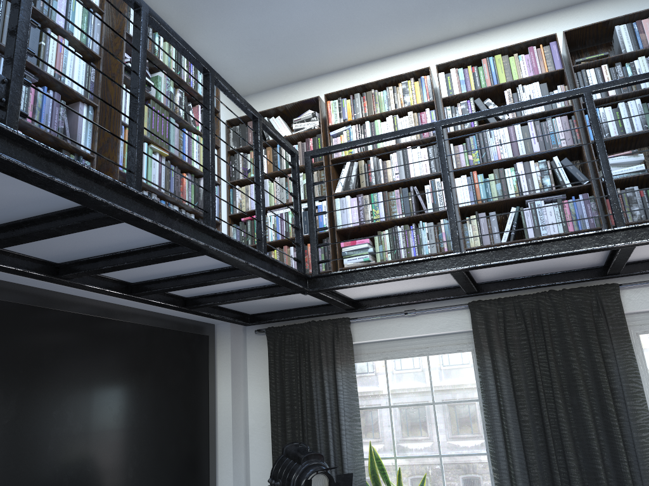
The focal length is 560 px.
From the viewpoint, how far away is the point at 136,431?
10.8ft

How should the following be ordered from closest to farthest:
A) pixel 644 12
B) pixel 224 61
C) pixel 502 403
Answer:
pixel 502 403 → pixel 644 12 → pixel 224 61

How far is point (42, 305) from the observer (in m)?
2.80

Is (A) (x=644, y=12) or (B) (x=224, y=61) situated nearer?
(A) (x=644, y=12)

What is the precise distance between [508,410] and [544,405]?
0.71ft

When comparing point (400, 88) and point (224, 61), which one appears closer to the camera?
point (400, 88)

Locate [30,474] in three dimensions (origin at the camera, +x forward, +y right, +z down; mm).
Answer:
(2576, -1347, 1169)

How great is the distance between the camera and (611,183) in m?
2.94

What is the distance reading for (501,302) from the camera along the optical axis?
3.77 meters

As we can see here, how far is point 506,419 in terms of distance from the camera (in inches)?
139

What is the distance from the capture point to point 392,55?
4716 mm

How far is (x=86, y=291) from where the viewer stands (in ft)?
9.66

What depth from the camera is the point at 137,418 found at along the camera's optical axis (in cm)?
330

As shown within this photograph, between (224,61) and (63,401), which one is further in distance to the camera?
(224,61)

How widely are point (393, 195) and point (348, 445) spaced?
1.77m

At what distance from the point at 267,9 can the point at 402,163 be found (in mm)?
1489

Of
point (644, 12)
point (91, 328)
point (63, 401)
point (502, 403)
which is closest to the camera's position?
point (63, 401)

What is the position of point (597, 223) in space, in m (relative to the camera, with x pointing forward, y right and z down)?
(3.53, 1.72, 0.02)

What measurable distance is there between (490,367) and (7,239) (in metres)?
2.91

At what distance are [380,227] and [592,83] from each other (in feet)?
5.72

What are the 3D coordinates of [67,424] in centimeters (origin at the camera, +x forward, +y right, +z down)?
(282, -129, 103)

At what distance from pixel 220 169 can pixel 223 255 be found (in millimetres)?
1561

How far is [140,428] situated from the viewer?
10.9 feet
